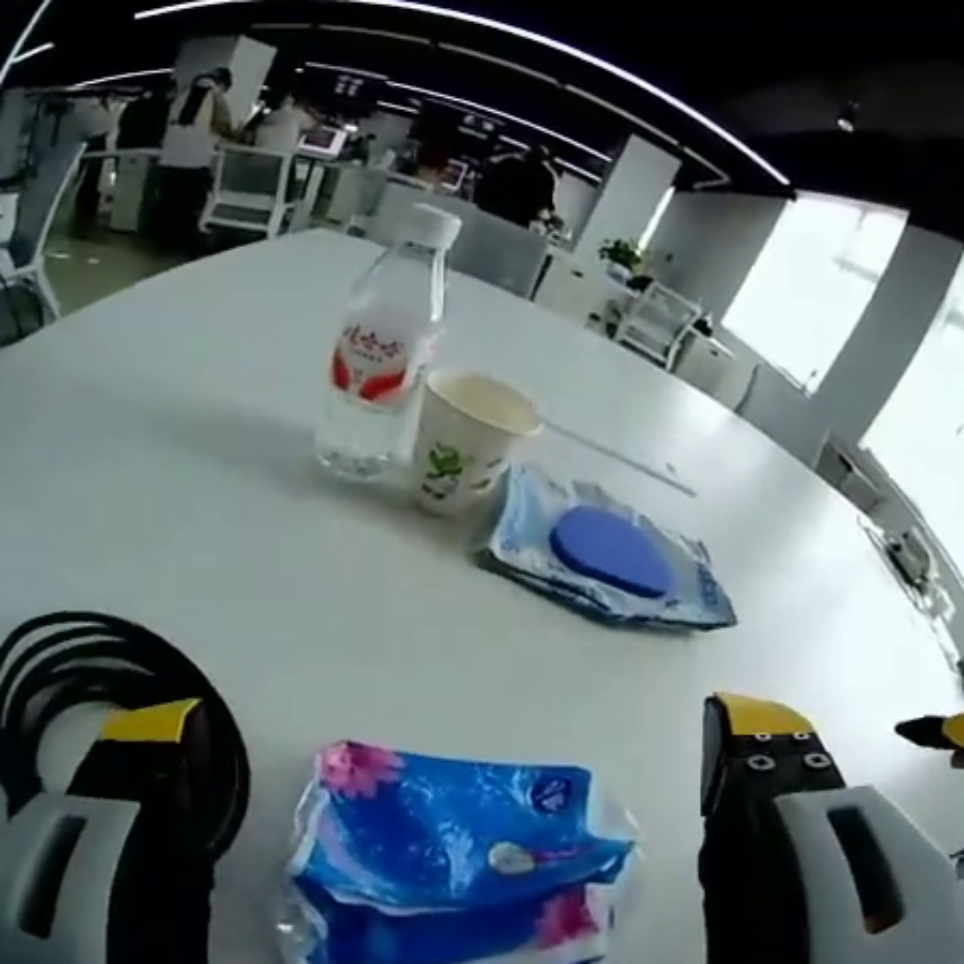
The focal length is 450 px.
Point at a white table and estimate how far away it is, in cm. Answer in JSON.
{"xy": [144, 470], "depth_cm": 23.1}
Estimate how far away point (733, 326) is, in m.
3.422
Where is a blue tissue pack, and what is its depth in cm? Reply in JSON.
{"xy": [455, 860], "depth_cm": 13.0}
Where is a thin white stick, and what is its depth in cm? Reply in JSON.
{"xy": [615, 455], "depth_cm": 48.6}
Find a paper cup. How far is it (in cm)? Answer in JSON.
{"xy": [468, 438], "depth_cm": 25.4}
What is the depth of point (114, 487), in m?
0.211
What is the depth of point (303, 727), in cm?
16.9
